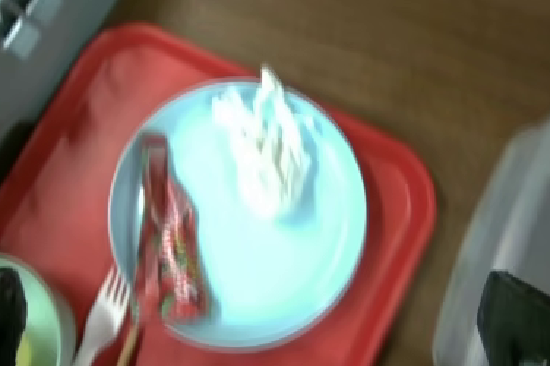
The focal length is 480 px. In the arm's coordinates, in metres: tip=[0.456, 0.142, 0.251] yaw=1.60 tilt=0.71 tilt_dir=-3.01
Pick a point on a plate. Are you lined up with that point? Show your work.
Plate: pixel (280, 264)
Spot straight below the gripper: (283, 264)
Gap right in the image ≈ -0.003 m
Gap up in the image ≈ 0.000 m
Image right, in the arm's axes = (cos(yaw), sin(yaw)) = (cos(1.60), sin(1.60)) = (-0.029, 1.000)
Image up, in the arm's axes = (-sin(yaw), cos(yaw)) = (-1.000, -0.029)
Move = gap right × image right + gap up × image up = -0.003 × (-0.029, 1.000) + 0.000 × (-1.000, -0.029) = (0.000, -0.003) m
Goal = tip + move = (0.456, 0.142) + (0.000, -0.003) = (0.456, 0.139) m
Distance to move = √(0.000² + (-0.003)²) = 0.003 m
Lined up (within 0.02 m)? 0.003 < 0.02, so yes
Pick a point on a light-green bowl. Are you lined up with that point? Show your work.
Light-green bowl: pixel (49, 319)
Spot straight below the gripper: (283, 264)
Gap right in the image ≈ -0.153 m
Gap up in the image ≈ -0.037 m
Image right, in the arm's axes = (cos(yaw), sin(yaw)) = (cos(1.60), sin(1.60)) = (-0.029, 1.000)
Image up, in the arm's axes = (-sin(yaw), cos(yaw)) = (-1.000, -0.029)
Move = gap right × image right + gap up × image up = -0.153 × (-0.029, 1.000) + (-0.037) × (-1.000, -0.029) = (0.041, -0.152) m
Goal = tip + move = (0.456, 0.142) + (0.041, -0.152) = (0.497, -0.010) m
Distance to move = √(0.041² + (-0.152)²) = 0.157 m
Lined up (within 0.02 m)? 0.157 ≥ 0.02, so no
